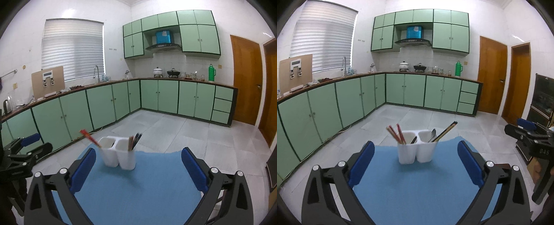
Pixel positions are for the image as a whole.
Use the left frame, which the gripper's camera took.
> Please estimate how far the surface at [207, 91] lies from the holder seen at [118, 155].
approx. 6.3 ft
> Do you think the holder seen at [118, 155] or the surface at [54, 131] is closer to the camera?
the holder seen at [118, 155]
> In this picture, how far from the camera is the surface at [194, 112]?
approx. 6.3 ft
